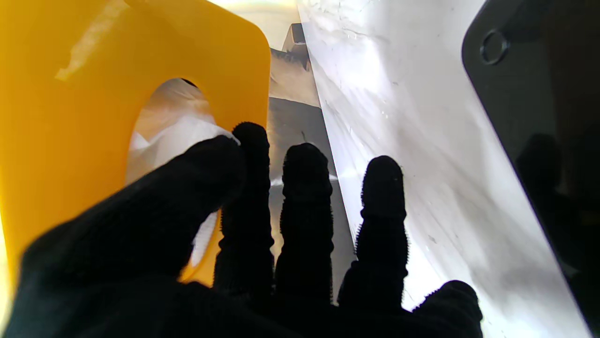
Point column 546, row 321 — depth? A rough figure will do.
approx. 4 inches
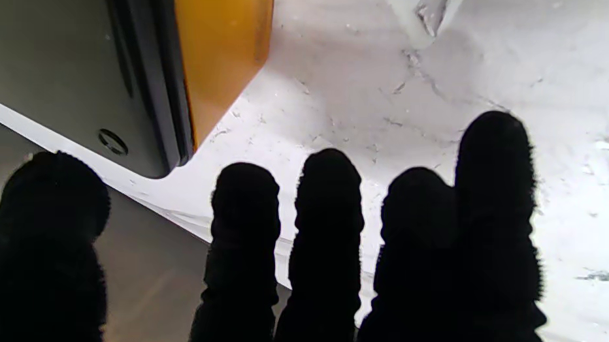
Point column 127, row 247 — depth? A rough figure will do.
approx. 16 inches
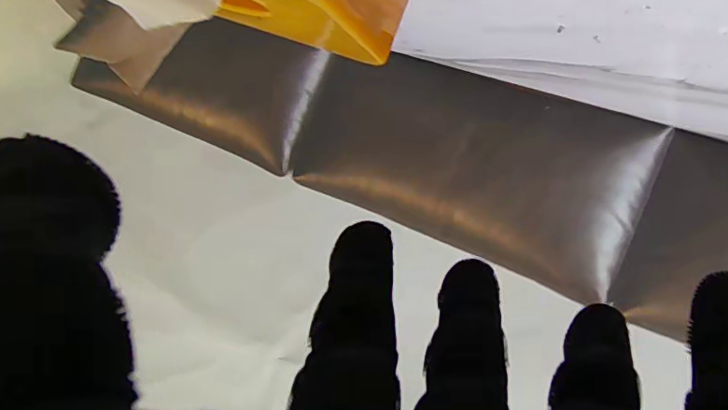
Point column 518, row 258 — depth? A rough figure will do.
approx. 20 inches
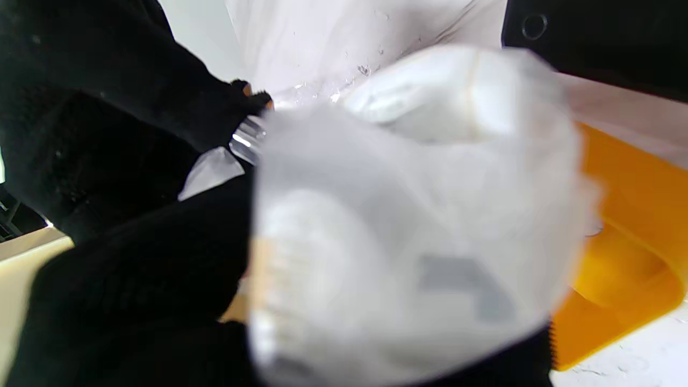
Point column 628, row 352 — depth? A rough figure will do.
approx. 7 inches
